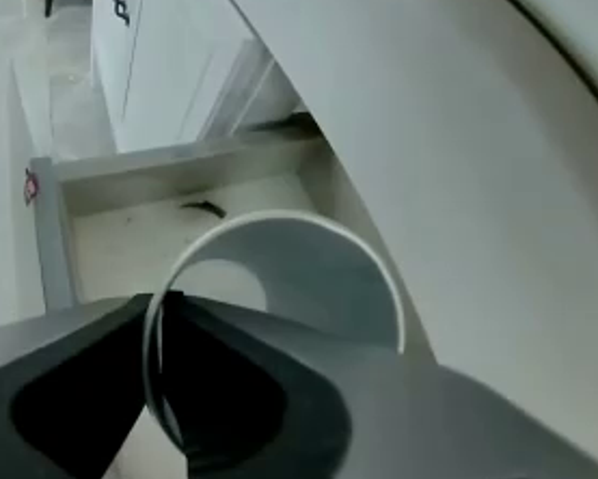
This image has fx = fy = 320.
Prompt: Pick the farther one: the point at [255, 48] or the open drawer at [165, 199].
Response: the open drawer at [165, 199]

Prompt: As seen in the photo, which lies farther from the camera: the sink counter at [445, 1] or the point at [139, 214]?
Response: the point at [139, 214]

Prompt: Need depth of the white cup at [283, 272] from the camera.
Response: 145 mm

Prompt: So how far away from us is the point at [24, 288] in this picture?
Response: 91 mm

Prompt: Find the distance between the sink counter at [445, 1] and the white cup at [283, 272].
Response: 117 mm

